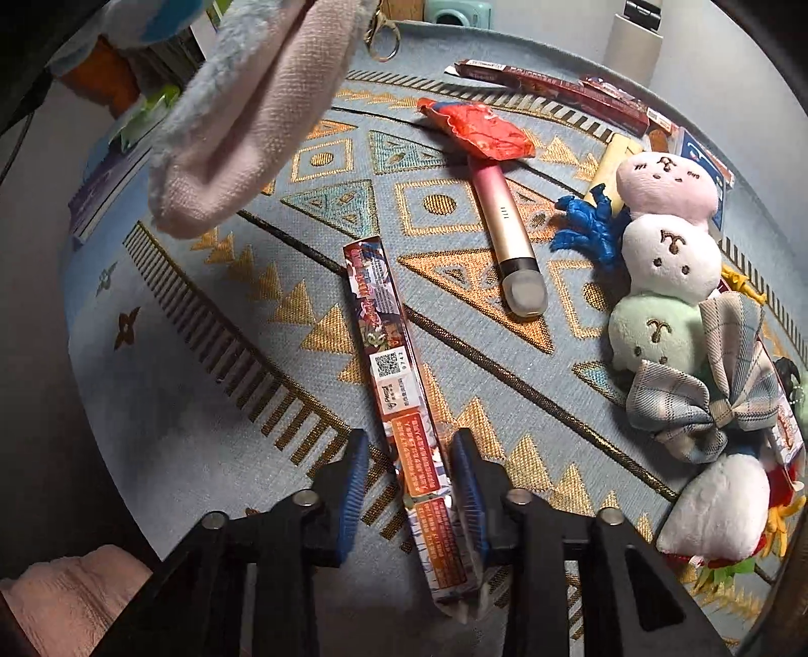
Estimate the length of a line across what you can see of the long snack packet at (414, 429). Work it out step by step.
Actual size ~ 1.9 cm
Edges: (387, 438), (434, 424)
Size in the image = sqrt((434 - 387)**2 + (438 - 424)**2) = 49 px
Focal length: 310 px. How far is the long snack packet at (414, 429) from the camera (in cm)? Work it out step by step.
Depth = focal length * actual size / size in the image = 310 * 1.9 / 49 = 12.0 cm
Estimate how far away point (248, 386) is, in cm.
14.4
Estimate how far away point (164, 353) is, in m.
0.159
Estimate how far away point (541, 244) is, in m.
0.146
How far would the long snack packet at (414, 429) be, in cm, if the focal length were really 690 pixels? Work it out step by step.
Depth = focal length * actual size / size in the image = 690 * 1.9 / 49 = 26.8 cm
